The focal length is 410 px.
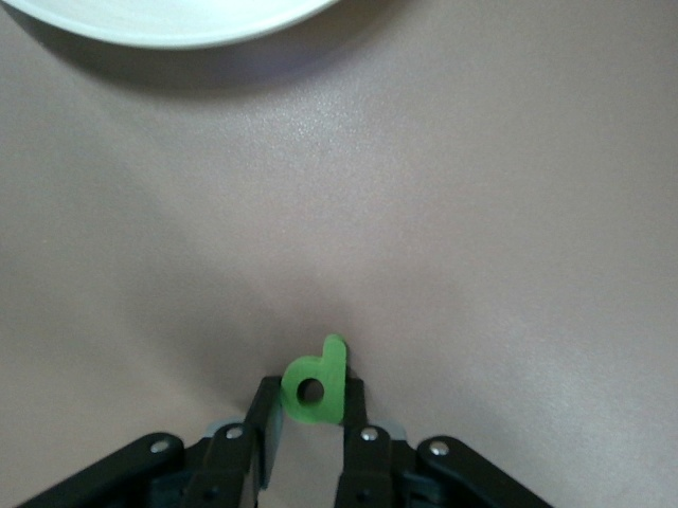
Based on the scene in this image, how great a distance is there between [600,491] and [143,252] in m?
0.202

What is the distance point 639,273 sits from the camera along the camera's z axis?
0.516 feet

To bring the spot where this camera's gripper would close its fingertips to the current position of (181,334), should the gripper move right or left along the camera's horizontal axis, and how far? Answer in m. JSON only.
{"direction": "left", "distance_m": 0.051}

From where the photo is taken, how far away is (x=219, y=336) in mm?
158

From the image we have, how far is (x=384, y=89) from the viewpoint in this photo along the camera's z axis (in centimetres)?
15.5

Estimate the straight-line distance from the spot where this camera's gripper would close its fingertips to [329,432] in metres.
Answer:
0.012

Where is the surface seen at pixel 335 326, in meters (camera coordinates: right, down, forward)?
(-0.002, 0.027, 0.158)

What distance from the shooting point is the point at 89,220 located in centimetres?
15.6

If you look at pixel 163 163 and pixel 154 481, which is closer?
pixel 154 481

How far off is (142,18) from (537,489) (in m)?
0.228

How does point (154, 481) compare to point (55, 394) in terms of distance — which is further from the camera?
point (55, 394)

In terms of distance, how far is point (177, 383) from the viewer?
0.159 metres

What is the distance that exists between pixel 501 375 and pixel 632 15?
0.146 meters

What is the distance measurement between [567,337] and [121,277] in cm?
17.4

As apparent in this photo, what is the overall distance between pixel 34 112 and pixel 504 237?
18.6cm

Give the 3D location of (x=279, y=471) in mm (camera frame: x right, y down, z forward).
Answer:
(-25, 85, 160)

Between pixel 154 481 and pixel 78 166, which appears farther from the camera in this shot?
pixel 78 166

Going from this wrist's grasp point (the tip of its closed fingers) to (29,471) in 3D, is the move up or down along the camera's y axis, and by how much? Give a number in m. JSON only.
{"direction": "down", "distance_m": 0.025}

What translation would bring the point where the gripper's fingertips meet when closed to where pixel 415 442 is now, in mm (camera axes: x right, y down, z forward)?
(40, 14, -4)

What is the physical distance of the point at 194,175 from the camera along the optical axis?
15.6cm

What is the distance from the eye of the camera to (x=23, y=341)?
0.519 feet

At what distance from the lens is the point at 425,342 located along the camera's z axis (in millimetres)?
158

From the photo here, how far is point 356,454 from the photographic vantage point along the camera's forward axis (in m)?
0.109

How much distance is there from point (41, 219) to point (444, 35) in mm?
169

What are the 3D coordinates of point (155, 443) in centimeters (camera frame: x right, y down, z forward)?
(-5.1, 5.1, 11.0)
